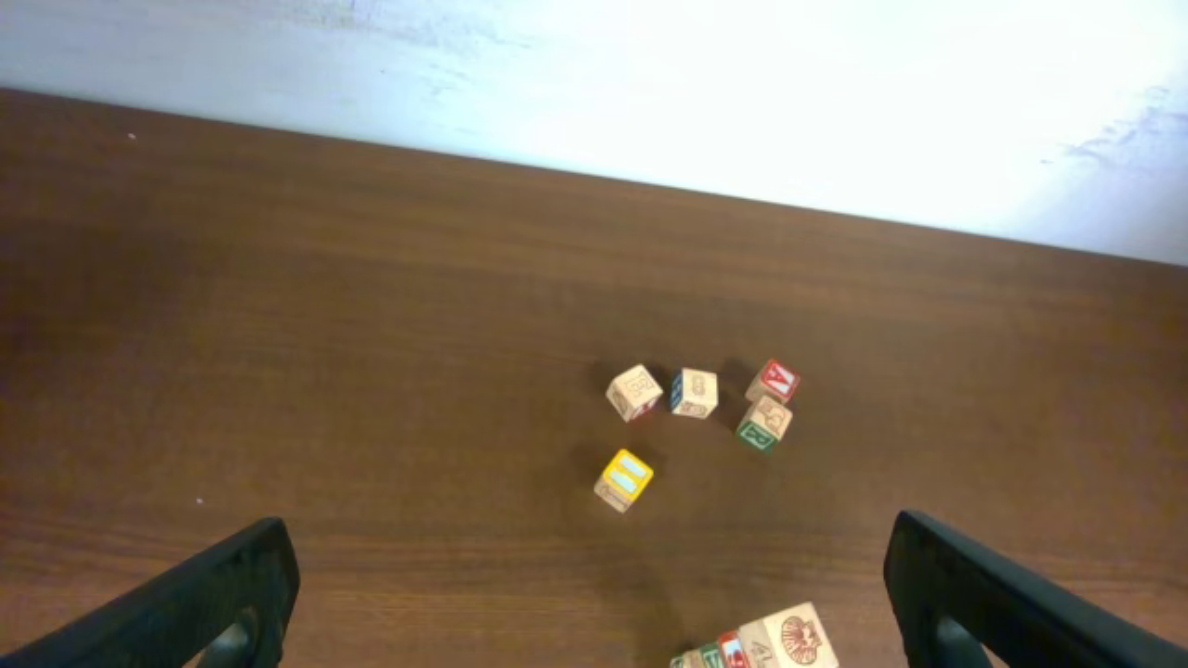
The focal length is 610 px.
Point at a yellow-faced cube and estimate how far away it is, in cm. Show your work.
Position in the image: (624, 479)
Edges: (608, 500), (638, 461)
Span in pixels = √((638 - 608)² + (500 - 461)²) = 49 px
Physical span ≈ 3.7 cm
Distance from the camera = focal length · physical span / span in pixels = 610 · 3.7 / 49 = 46.1 cm
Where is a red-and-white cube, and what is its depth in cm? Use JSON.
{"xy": [776, 381], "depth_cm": 52.5}
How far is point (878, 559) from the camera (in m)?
0.486
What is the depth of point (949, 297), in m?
0.686
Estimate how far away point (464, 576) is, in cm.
41.0
